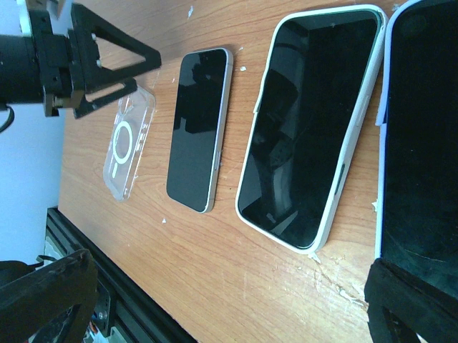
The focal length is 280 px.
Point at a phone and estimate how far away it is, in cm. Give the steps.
Location: (200, 128)
Edges: (189, 208), (208, 49)
Span in pixels = √((208 - 189)² + (208 - 49)²) = 160 px
Physical span ≈ 14.7 cm
Depth = focal length × physical span / span in pixels = 280 × 14.7 / 160 = 25.7 cm
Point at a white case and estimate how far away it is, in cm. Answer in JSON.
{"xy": [311, 128], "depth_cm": 17.5}
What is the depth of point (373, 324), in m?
0.092
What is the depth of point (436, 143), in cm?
13.0
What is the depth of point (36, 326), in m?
0.069
